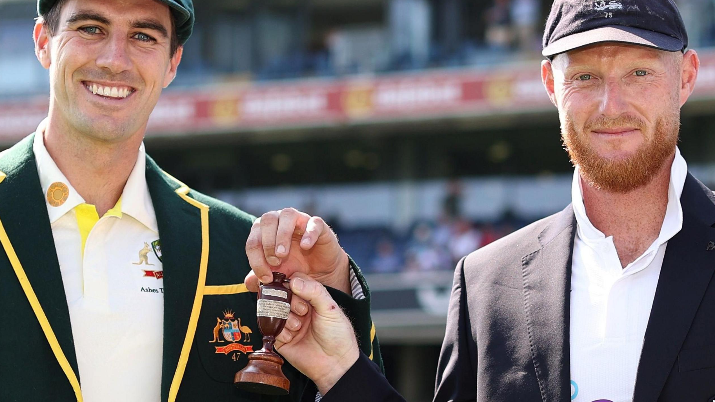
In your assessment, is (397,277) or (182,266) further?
(397,277)

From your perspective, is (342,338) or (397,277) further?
(397,277)

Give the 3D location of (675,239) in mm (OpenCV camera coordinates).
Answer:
(799, 98, 3082)

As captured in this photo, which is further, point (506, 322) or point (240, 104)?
point (240, 104)

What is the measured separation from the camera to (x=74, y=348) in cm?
299

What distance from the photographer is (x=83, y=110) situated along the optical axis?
3164 millimetres

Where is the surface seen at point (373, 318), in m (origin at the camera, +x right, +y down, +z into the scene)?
(0.28, 2.06, 21.46)

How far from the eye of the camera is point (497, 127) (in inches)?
964

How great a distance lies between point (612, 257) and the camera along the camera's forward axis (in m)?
3.13

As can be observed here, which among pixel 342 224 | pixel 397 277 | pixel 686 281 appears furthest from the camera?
pixel 342 224

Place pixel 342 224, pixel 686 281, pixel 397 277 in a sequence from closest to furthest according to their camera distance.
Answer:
1. pixel 686 281
2. pixel 397 277
3. pixel 342 224

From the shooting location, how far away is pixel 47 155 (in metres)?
3.25

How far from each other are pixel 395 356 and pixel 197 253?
70.0 feet

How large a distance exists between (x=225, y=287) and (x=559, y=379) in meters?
0.93

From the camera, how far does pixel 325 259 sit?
3273 mm

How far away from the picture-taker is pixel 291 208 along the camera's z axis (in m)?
2.86

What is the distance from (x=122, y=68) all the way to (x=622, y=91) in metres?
1.28

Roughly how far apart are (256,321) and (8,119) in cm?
2305

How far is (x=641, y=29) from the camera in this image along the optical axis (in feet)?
10.0

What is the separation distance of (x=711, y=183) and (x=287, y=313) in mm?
20698

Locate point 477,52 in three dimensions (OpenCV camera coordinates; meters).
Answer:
(2.29, -2.84, 23.56)

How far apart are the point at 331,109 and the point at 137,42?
20.5 meters

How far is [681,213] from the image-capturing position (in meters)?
3.12
